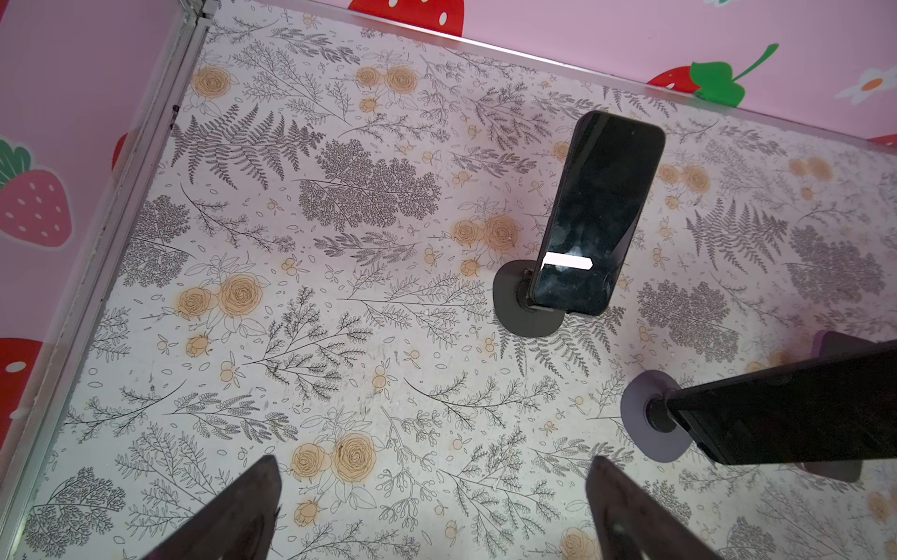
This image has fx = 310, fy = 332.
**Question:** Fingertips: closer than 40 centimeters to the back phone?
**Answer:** yes

